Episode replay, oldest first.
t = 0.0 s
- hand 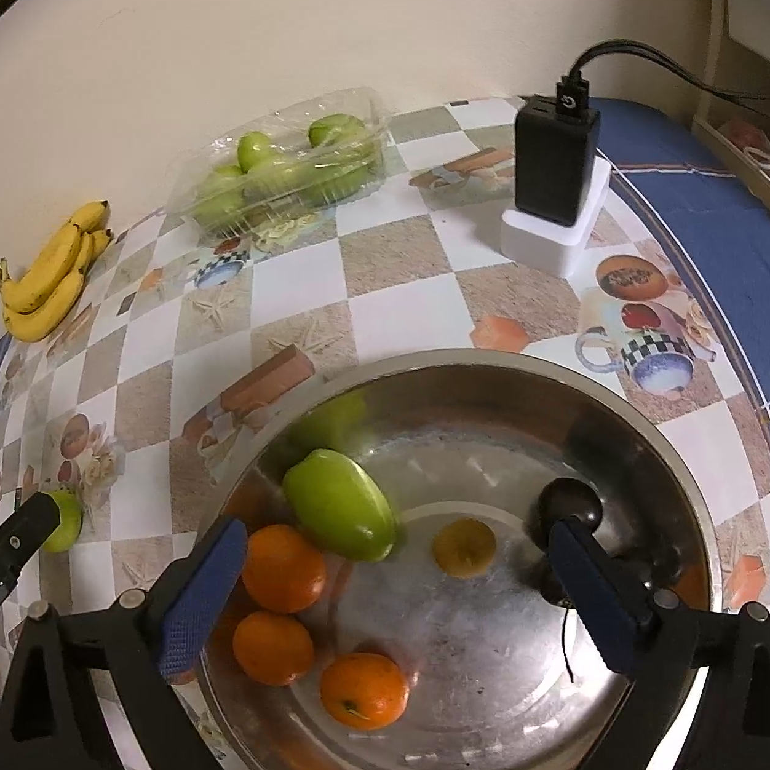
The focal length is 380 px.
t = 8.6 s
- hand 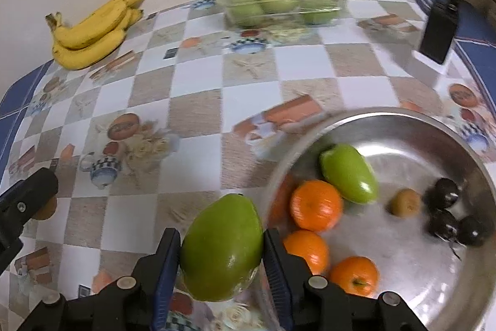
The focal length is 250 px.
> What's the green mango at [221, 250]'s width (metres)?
Approx. 0.036 metres
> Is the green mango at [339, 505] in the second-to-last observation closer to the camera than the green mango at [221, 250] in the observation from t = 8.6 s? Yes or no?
No
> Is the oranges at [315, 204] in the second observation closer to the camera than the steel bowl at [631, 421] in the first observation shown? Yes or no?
No
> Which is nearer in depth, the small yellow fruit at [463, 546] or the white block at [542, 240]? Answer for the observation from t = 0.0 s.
The small yellow fruit
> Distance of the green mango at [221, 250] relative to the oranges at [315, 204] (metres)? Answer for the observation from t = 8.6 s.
Approx. 0.101 metres
